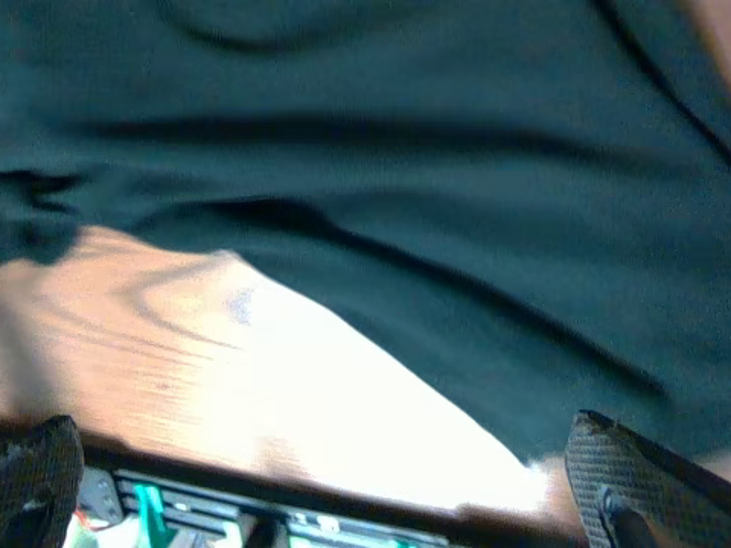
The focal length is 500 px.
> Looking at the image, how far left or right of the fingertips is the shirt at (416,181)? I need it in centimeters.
Looks like 5.5 cm to the right.
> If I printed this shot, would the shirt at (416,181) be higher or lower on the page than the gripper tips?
In the shot, the shirt at (416,181) appears higher than the gripper tips.
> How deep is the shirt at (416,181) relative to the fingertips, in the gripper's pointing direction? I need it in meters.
0.212 m.
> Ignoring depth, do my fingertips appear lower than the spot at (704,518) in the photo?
No.
